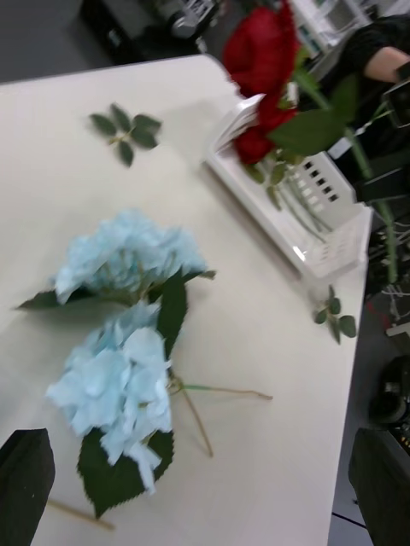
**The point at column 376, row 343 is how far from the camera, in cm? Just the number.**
245

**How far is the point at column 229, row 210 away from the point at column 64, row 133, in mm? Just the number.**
305

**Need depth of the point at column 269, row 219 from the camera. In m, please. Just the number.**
0.63

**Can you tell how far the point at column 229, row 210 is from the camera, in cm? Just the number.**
63

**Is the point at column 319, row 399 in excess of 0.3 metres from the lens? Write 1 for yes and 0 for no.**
1

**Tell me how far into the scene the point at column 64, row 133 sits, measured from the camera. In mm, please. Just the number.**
457

